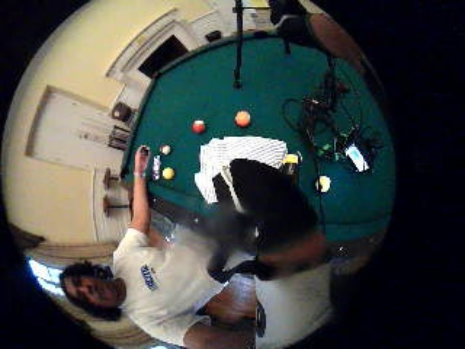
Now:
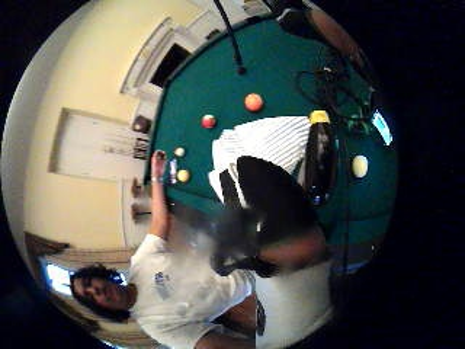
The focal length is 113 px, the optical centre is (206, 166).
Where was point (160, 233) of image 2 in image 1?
[141, 228]
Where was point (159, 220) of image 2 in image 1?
[140, 215]
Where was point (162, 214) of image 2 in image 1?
[143, 209]
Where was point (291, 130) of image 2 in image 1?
[271, 150]
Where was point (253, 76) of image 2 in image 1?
[247, 91]
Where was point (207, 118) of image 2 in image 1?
[197, 123]
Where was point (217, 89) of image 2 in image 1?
[210, 96]
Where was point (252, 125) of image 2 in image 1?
[238, 139]
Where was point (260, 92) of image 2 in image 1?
[250, 109]
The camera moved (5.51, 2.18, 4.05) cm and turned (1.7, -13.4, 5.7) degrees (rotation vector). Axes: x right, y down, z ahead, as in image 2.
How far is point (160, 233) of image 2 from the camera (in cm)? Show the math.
In image 1: (141, 228)
Lens distortion: too large to triangulate
Depth by eye: about 53.1 cm
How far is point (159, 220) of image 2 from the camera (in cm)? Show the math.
In image 1: (140, 215)
Lens distortion: too large to triangulate
Depth by eye: about 55.9 cm
